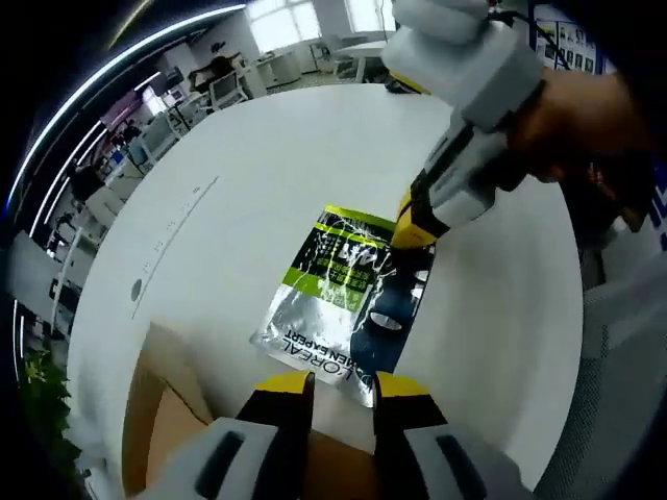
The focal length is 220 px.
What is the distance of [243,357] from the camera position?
0.574 feet

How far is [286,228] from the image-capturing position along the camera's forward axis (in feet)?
0.759

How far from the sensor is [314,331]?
0.573 ft

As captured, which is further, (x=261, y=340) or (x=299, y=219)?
(x=299, y=219)

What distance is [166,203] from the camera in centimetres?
34.3

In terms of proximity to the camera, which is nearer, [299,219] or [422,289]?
[422,289]

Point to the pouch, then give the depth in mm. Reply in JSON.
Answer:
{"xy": [346, 290], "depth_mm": 185}

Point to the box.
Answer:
[167, 417]

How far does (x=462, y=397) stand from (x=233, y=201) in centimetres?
34.9

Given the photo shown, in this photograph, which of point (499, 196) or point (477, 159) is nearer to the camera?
point (477, 159)

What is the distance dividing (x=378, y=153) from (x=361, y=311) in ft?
0.706

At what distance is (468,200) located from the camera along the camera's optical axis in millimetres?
102

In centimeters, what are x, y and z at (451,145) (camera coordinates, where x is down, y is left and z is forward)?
(-8.6, -7.4, 11.9)

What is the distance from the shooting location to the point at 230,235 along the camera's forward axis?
245mm

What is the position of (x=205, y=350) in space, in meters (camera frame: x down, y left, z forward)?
(0.082, 0.142, 0.184)

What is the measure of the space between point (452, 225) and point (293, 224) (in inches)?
6.49

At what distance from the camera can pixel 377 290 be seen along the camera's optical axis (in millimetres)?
180

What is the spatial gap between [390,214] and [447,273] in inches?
3.28

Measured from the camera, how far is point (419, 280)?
0.178 m
